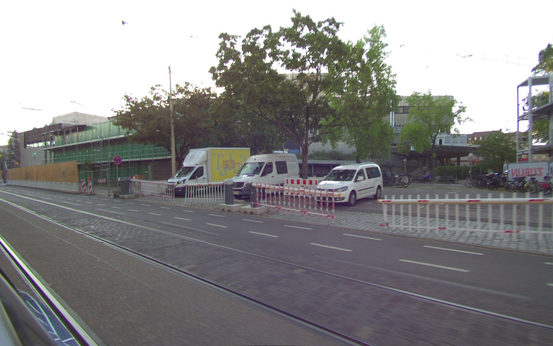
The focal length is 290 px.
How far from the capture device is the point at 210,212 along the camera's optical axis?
12.6 metres

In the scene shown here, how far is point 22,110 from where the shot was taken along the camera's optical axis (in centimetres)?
2716

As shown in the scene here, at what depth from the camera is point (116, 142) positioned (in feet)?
123

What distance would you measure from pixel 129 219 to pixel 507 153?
3637 centimetres

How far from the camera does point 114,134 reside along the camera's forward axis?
125 ft

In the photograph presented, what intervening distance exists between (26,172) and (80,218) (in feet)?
146

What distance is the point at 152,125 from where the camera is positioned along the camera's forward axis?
21024mm

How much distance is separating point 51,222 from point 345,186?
10.8 metres

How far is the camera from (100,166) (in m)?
37.1

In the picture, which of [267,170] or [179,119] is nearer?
[267,170]

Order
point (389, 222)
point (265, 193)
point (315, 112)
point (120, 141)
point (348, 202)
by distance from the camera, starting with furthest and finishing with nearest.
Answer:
point (120, 141) → point (315, 112) → point (348, 202) → point (265, 193) → point (389, 222)

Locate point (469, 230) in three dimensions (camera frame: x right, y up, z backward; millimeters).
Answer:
(4764, -1376, -6921)

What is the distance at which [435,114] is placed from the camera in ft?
123

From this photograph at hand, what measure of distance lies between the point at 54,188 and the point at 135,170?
826 cm

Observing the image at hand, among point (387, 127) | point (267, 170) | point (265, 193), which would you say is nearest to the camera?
point (265, 193)

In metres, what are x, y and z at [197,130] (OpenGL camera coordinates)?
(-7.35, 3.94, -28.26)

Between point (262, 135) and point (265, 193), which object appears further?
point (262, 135)

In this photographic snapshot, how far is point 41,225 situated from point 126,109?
16.1 m

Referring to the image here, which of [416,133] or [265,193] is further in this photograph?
[416,133]

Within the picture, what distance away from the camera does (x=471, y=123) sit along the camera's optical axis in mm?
33489

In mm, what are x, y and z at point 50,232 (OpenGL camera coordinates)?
(-5931, -1563, -7691)

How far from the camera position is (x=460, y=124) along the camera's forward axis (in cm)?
3437

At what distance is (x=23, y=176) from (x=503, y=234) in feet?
190
